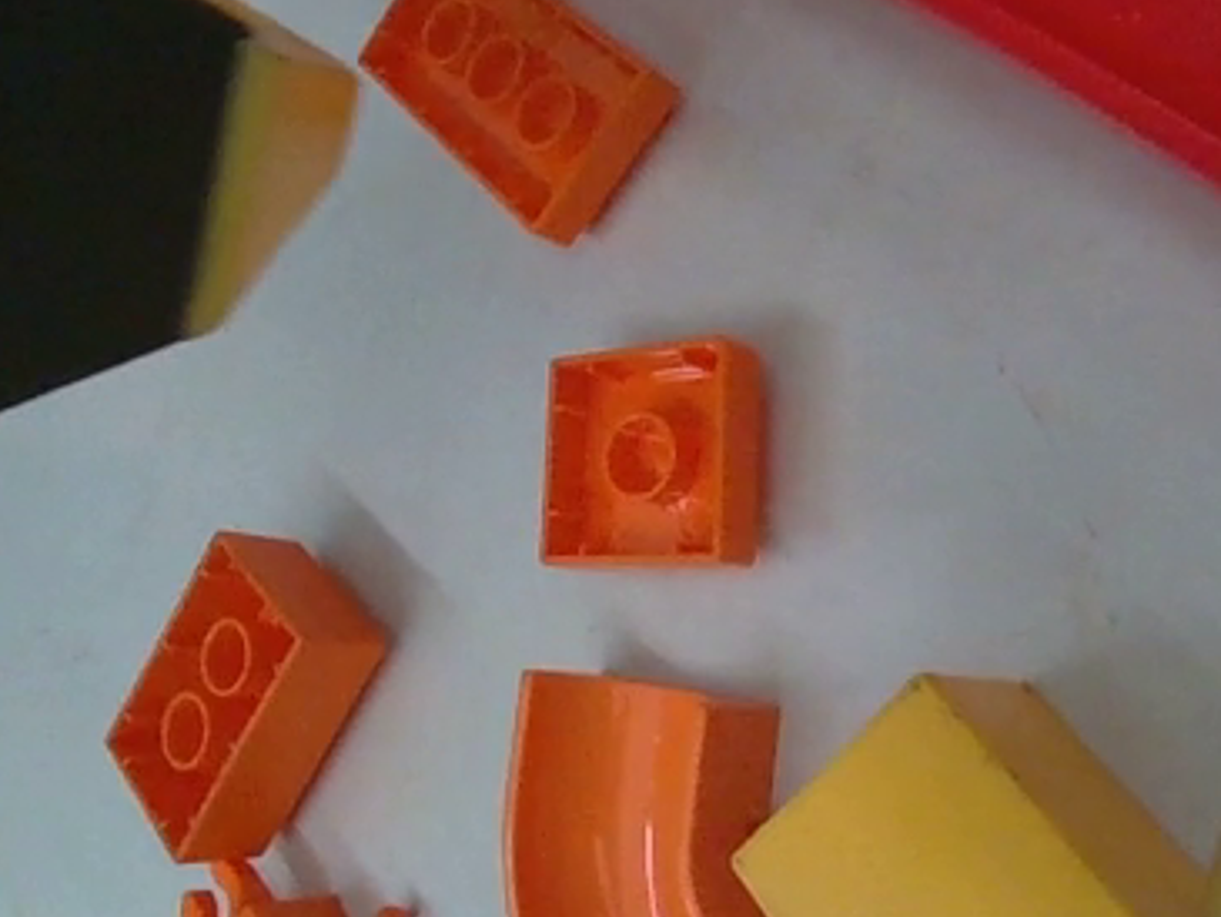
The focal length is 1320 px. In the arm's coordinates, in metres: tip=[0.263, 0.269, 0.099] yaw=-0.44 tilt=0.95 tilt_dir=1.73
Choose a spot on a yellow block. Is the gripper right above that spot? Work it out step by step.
Yellow block: pixel (981, 898)
Going straight down, the gripper lands at: (890, 835)
Error right in the image ≈ 0.009 m
Error up in the image ≈ -0.006 m
Image right, in the arm's axes = (cos(yaw), sin(yaw)) = (cos(-0.44), sin(-0.44)) = (0.905, -0.426)
Image up, in the arm's axes = (-sin(yaw), cos(yaw)) = (0.426, 0.905)
Move = error right * image right + error up * image up = 0.009 * (0.905, -0.426) + (-0.006) * (0.426, 0.905) = (0.006, -0.009) m
Goal = tip + move = (0.263, 0.269) + (0.006, -0.009) = (0.269, 0.260) m
Length of the move = sqrt(0.006^2 + (-0.009)^2) = 0.011 m
Lined up (within 0.02 m)? 0.011 < 0.02, so yes
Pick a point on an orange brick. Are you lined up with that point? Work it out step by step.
Orange brick: pixel (540, 102)
Going straight down, the gripper lands at: (890, 835)
Error right in the image ≈ -0.065 m
Error up in the image ≈ 0.114 m
Image right, in the arm's axes = (cos(yaw), sin(yaw)) = (cos(-0.44), sin(-0.44)) = (0.905, -0.426)
Image up, in the arm's axes = (-sin(yaw), cos(yaw)) = (0.426, 0.905)
Move = error right * image right + error up * image up = -0.065 * (0.905, -0.426) + 0.114 * (0.426, 0.905) = (-0.010, 0.131) m
Goal = tip + move = (0.263, 0.269) + (-0.010, 0.131) = (0.253, 0.400) m
Length of the move = sqrt((-0.010)^2 + 0.131^2) = 0.131 m
Lined up (within 0.02 m)? 0.131 >= 0.02, so no
